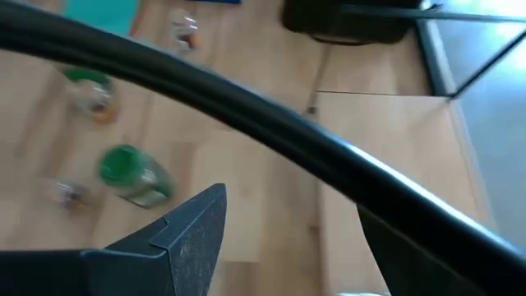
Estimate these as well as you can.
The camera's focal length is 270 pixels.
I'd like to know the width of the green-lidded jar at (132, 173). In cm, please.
5.0 cm
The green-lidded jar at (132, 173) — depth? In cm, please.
25.8 cm
